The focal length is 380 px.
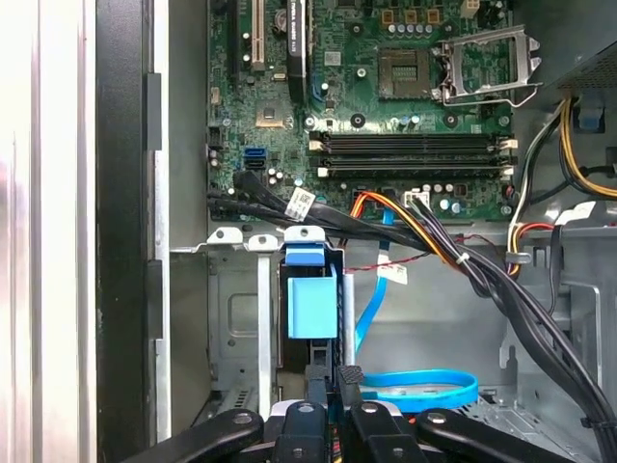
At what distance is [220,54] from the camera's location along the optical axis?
0.306 metres

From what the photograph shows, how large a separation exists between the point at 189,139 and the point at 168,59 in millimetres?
93

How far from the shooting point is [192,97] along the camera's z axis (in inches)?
10.09

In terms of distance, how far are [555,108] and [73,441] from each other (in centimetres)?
48.7

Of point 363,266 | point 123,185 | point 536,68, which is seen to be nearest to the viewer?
point 123,185

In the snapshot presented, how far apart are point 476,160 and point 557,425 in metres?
0.197

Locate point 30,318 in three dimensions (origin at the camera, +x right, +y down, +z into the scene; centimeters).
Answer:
(-23.5, 7.1, 32.3)

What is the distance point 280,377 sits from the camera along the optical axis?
0.551 feet

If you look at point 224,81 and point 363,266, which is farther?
point 224,81

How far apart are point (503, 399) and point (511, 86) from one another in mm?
249

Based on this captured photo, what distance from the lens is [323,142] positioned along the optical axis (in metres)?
0.290

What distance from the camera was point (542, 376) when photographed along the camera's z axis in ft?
0.908

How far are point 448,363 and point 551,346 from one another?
11.9cm

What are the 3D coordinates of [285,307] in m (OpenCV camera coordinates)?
(-0.009, 0.031, 0.168)

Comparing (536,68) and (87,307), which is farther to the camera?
(87,307)

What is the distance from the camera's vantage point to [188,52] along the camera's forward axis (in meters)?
0.251

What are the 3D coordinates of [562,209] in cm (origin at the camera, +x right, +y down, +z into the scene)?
(21.2, -2.2, 31.3)

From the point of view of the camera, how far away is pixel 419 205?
0.270 meters

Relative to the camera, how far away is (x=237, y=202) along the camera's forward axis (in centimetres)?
25.6

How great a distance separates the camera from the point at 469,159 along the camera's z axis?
29.7 centimetres

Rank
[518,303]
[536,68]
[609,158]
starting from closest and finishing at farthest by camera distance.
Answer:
[518,303] → [536,68] → [609,158]

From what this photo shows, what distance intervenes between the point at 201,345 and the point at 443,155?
0.780 ft
